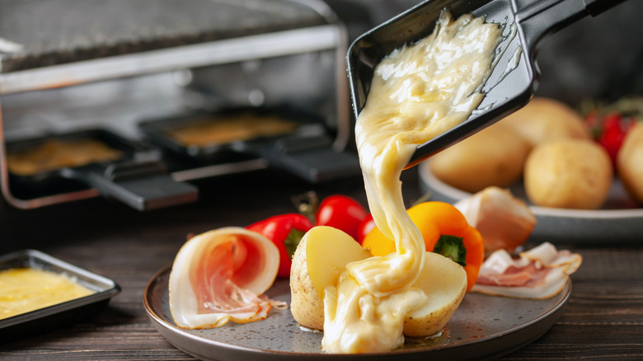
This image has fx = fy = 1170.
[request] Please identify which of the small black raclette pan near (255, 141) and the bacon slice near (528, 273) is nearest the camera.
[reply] The bacon slice
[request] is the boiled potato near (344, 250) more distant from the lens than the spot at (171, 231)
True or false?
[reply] False
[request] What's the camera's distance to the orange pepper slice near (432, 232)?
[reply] 24.9 inches
